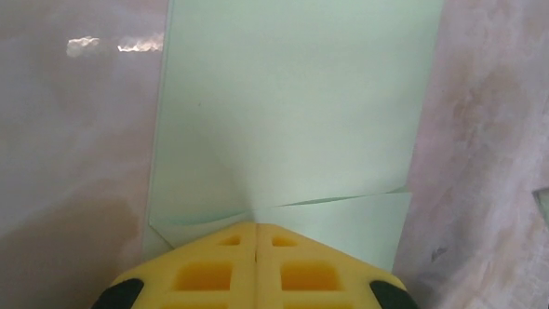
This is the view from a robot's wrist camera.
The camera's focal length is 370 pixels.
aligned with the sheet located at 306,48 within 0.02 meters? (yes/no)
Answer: no
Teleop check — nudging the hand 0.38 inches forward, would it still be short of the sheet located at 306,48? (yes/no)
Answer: yes
